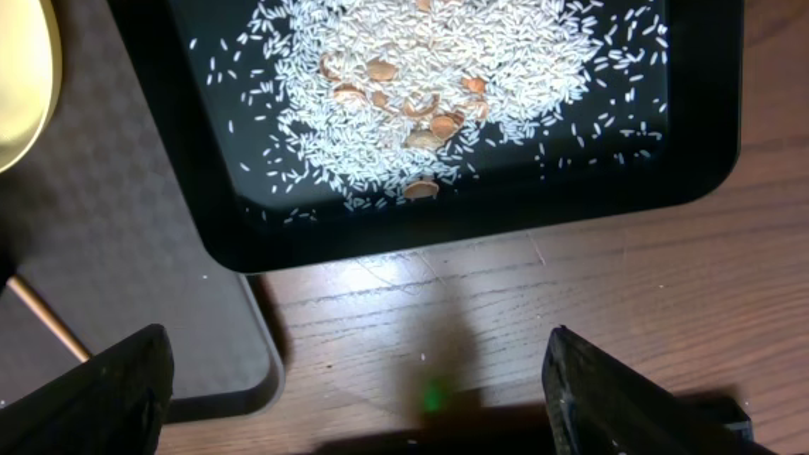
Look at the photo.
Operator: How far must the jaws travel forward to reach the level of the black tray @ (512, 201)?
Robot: About 16.5 cm along the axis.
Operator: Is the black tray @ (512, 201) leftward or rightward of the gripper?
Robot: Right for the black tray @ (512, 201).
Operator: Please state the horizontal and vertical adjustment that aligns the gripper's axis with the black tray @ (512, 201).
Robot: The gripper should go 9.0 cm to the right and 3.8 cm down.
